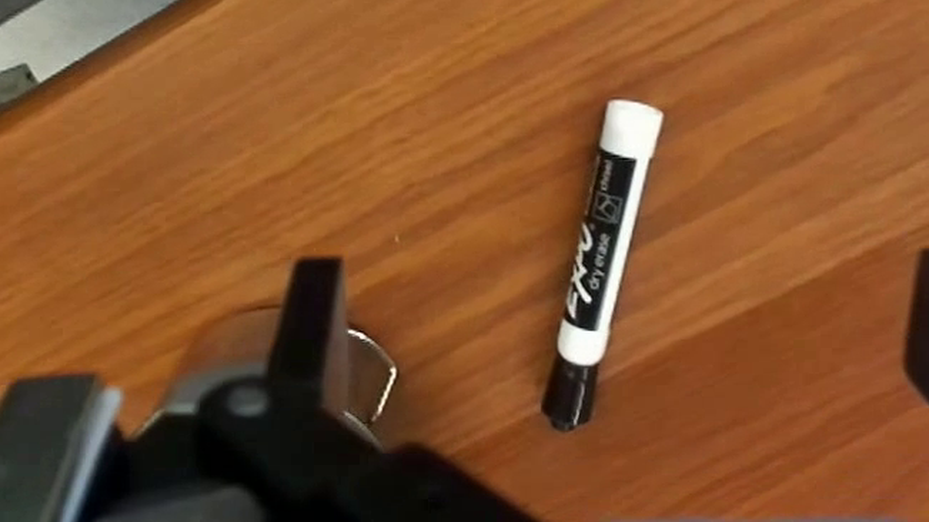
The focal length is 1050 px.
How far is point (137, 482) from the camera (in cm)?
11.1
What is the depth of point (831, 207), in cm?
36.8
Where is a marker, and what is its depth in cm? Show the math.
Position in the image: (602, 241)
Edge pixels: (556, 429), (637, 102)
Size in pixels = sqrt((637 - 556)^2 + (429 - 102)^2) = 337 px
True size ≈ 12.4 cm
Depth = focal length * true size / size in pixels = 1050 * 12.4 / 337 = 38.6 cm
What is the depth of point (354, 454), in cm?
10.4
